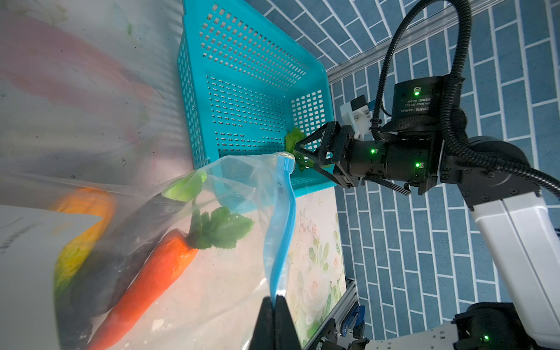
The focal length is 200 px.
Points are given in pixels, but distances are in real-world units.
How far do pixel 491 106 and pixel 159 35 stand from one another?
2.449 ft

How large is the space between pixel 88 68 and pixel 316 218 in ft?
1.763

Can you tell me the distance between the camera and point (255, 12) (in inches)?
11.00

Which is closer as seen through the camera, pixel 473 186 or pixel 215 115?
pixel 473 186

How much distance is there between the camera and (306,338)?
49.5 cm

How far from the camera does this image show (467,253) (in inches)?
21.53

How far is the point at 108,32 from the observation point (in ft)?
0.786

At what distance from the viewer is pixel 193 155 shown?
0.300 metres

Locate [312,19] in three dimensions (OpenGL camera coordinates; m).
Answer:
(0.096, 0.390, -0.474)

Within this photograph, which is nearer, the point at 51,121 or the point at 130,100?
the point at 51,121

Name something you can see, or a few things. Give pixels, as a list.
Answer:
- orange carrot (158, 273)
- light-blue zipper (280, 231)
- dark eggplant (121, 242)

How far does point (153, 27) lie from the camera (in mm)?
279

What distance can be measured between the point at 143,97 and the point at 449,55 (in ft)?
2.442

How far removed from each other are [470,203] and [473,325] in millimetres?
212

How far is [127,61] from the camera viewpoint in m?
0.251

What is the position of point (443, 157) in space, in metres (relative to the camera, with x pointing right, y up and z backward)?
(0.201, 0.037, -0.229)

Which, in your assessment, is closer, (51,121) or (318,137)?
(51,121)

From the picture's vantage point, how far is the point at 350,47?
606 millimetres
